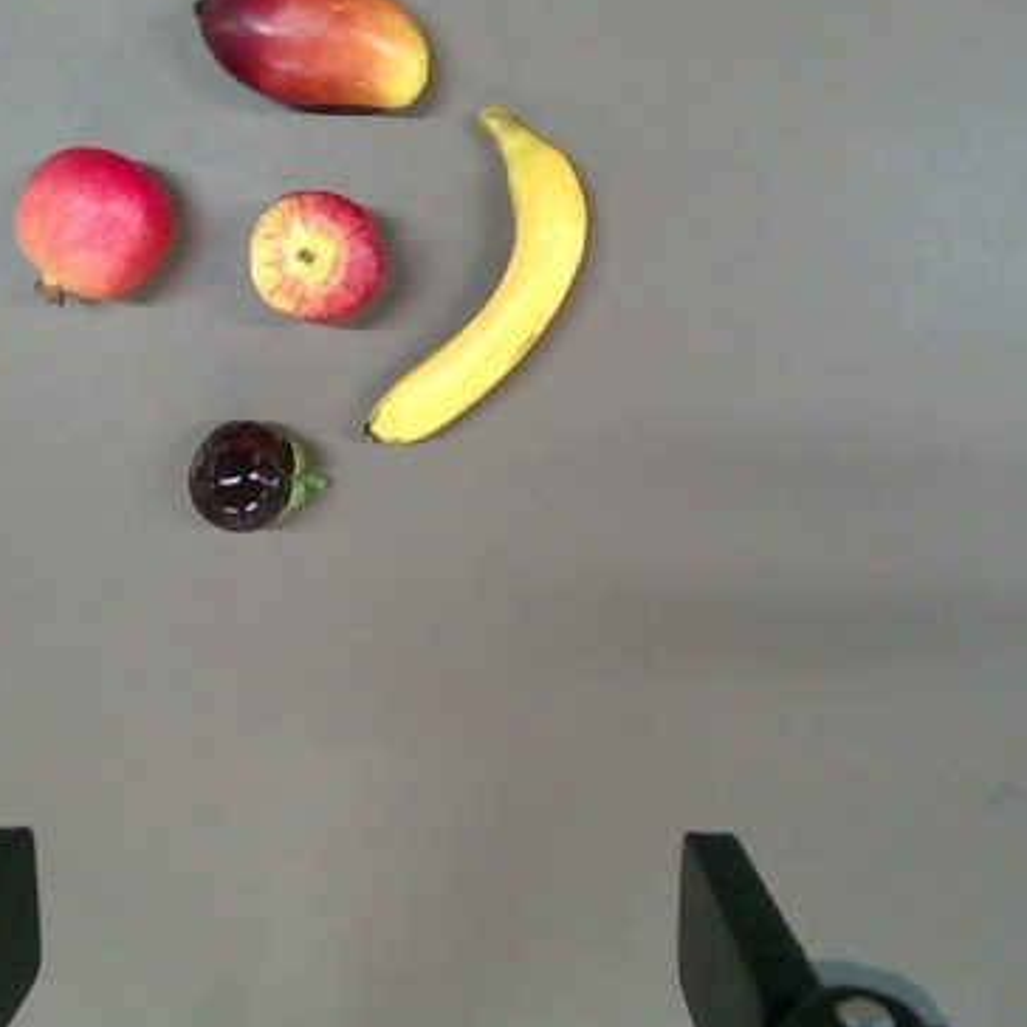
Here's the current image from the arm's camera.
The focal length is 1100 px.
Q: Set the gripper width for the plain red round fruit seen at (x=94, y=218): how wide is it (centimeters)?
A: 7.9 centimeters
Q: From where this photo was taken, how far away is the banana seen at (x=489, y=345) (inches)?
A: 22.9 inches
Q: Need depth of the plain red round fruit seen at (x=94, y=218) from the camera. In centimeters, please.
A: 56.0 centimeters
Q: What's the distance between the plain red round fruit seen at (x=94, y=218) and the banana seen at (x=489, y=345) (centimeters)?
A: 21.4 centimeters
